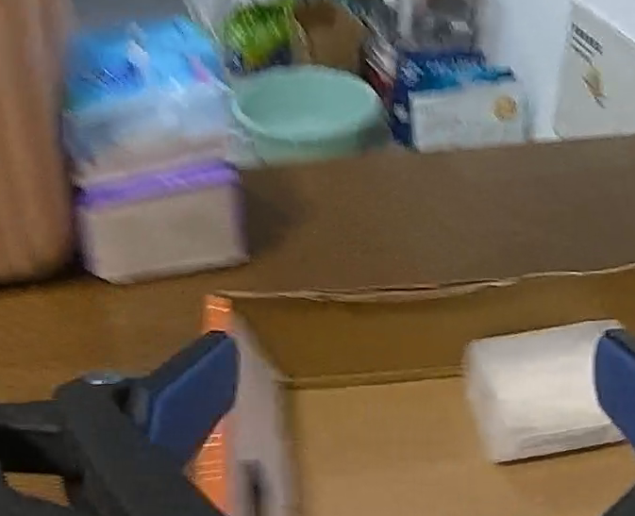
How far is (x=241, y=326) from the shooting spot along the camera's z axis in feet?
1.133

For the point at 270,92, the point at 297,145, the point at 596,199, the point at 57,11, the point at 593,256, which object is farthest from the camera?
the point at 270,92

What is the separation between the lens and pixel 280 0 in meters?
2.441

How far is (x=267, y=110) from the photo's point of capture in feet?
6.518

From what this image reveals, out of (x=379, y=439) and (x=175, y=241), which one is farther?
(x=175, y=241)

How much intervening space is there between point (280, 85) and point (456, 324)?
1.806m

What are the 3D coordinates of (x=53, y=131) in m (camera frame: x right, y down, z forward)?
(-0.158, -0.070, 0.392)

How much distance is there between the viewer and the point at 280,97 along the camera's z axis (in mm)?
2022

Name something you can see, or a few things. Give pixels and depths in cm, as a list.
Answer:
- cardboard box (498, 294): 34.9 cm

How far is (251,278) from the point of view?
45.8cm

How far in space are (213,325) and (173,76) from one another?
6.58 inches

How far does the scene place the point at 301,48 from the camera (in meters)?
2.304

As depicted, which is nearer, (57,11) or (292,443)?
(292,443)

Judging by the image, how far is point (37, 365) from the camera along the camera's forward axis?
393 mm

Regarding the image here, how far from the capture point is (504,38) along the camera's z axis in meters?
1.817

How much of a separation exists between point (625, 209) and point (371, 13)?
1.813m

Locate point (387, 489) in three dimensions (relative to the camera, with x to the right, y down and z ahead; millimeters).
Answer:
(31, 113, 329)

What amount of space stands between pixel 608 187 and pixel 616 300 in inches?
8.22
